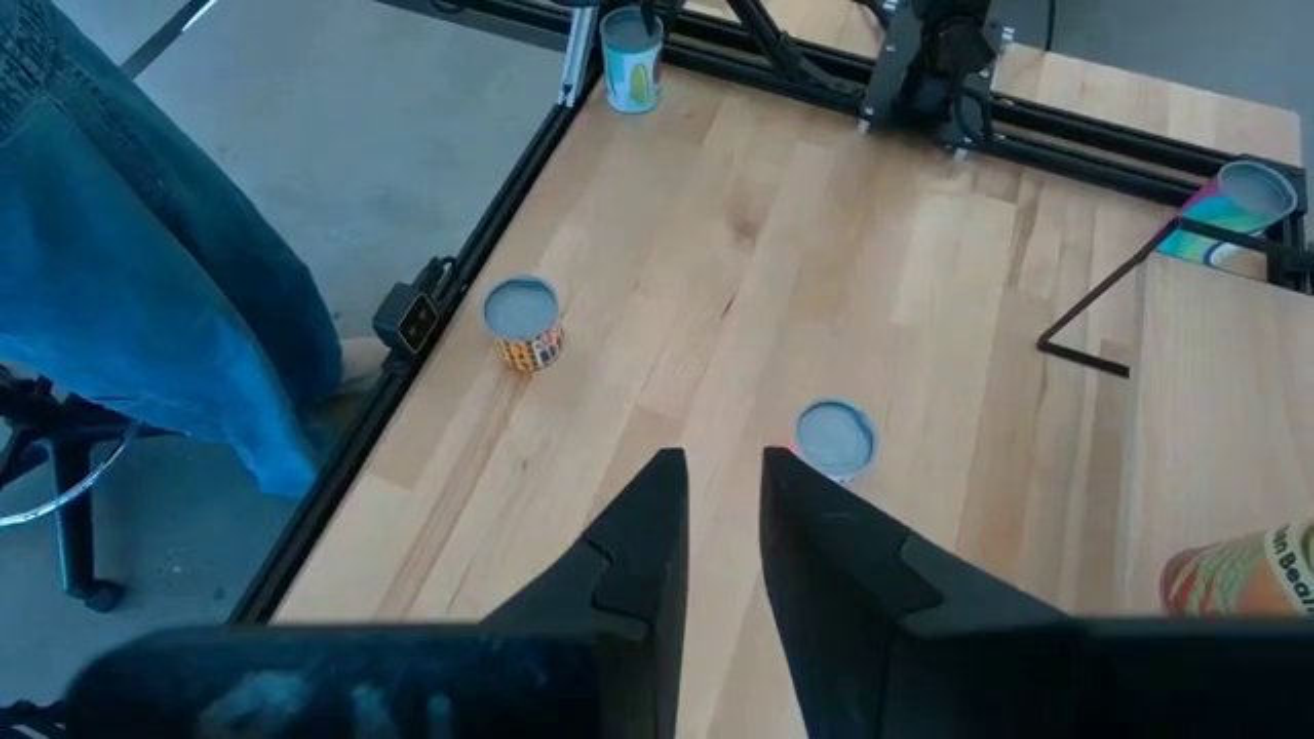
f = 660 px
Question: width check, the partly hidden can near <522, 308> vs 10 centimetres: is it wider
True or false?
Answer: false

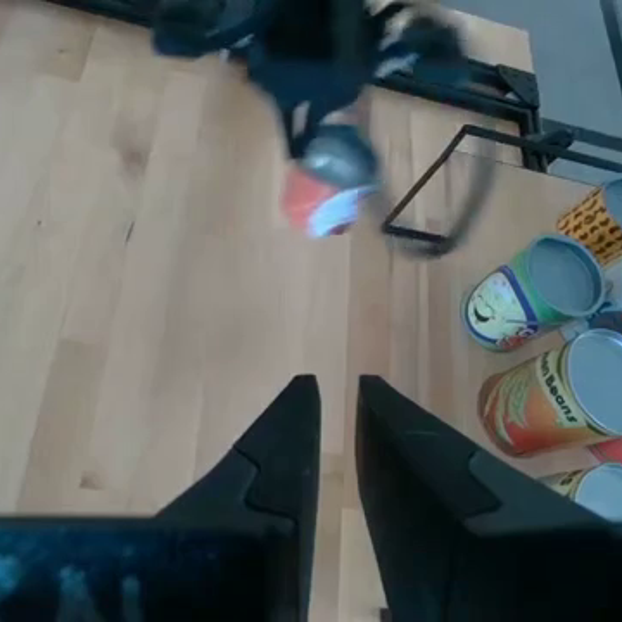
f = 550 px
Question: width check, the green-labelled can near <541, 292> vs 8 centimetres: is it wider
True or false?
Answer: false

